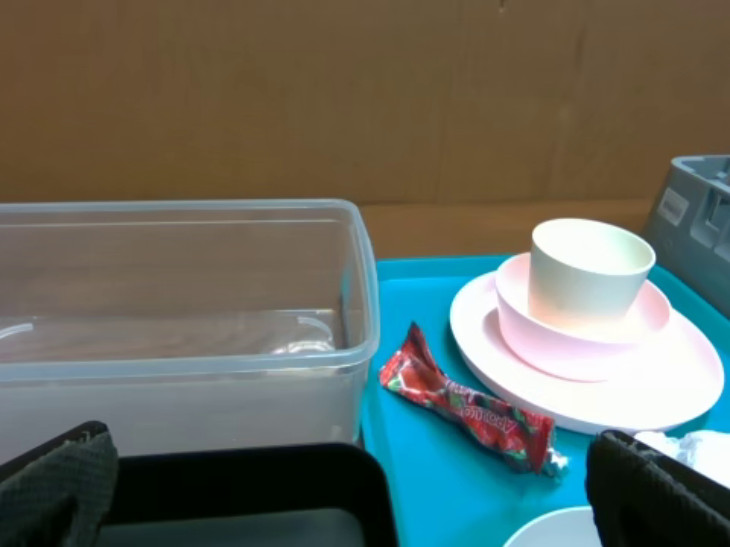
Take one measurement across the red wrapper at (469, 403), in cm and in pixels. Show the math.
Physical size: about 13.1 cm
Endpoints: (396, 353), (565, 469)
Size in pixels = sqrt((565 - 396)^2 + (469 - 353)^2) = 205 px
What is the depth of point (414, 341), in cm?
35.6
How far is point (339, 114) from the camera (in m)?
0.562
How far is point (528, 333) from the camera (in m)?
0.336
